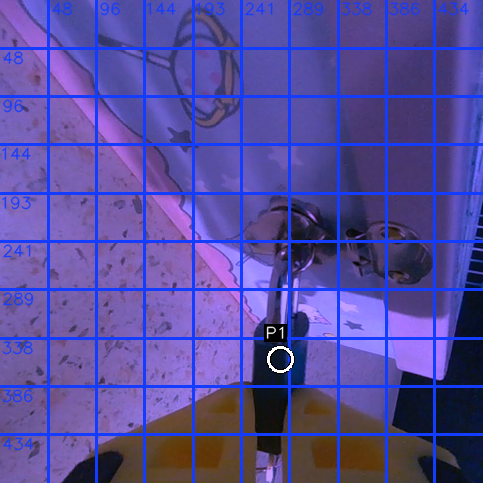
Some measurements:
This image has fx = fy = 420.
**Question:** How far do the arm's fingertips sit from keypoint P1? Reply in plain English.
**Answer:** The gap between the jaw tips and keypoint P1 is about 1.7 centimetres.

